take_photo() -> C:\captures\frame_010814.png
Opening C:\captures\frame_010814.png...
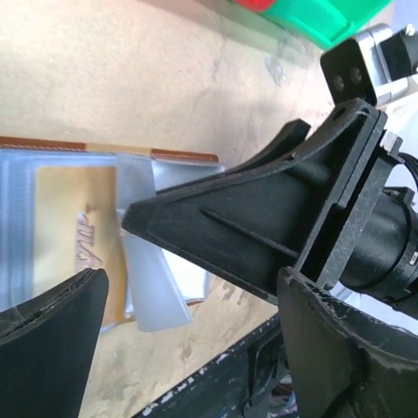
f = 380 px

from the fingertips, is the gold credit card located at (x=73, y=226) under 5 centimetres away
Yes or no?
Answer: no
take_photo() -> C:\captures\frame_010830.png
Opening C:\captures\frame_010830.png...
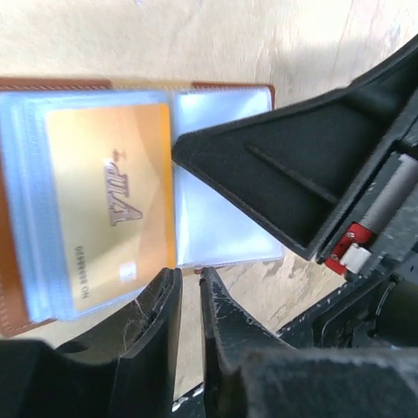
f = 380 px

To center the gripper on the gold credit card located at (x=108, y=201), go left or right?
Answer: Confirmed: left.
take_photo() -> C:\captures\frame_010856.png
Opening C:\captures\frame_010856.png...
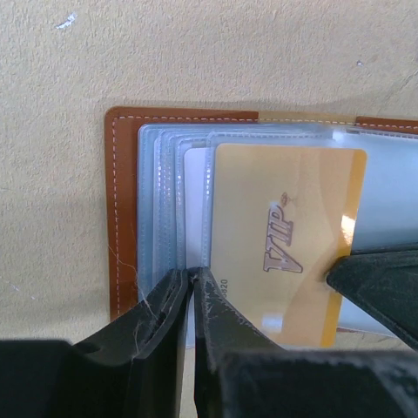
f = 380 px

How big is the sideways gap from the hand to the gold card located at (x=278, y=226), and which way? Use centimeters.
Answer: That's 3.4 centimetres right.
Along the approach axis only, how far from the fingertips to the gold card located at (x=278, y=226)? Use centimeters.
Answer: Approximately 0.9 centimetres.
